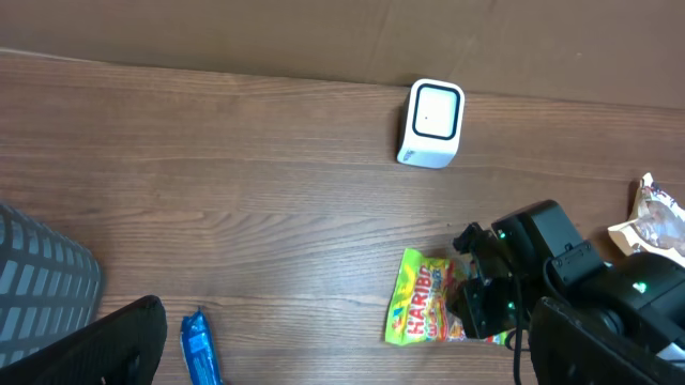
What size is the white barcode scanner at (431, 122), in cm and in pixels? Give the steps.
Physical size: about 13.8 cm
Opposite edges: (424, 166), (438, 80)
Apparent size = sqrt((438 - 424)^2 + (166 - 80)^2) = 87 px
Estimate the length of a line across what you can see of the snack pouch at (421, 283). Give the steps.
Physical size: about 13.0 cm
Opposite edges: (419, 251), (426, 340)
Apparent size = sqrt((426 - 419)^2 + (340 - 251)^2) = 89 px
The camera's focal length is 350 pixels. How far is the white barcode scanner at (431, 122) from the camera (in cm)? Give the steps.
Distance from the camera = focal length * physical size / apparent size = 350 * 13.8 / 87 = 55.5 cm
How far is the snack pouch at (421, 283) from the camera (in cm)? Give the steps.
Distance from the camera = focal length * physical size / apparent size = 350 * 13.0 / 89 = 51.1 cm
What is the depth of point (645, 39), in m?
0.545
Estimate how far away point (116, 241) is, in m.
0.493
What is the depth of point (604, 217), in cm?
62.3
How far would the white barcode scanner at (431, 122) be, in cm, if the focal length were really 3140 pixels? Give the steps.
Distance from the camera = focal length * physical size / apparent size = 3140 * 13.8 / 87 = 498.1 cm
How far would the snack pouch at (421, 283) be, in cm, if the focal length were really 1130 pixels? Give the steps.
Distance from the camera = focal length * physical size / apparent size = 1130 * 13.0 / 89 = 165.1 cm
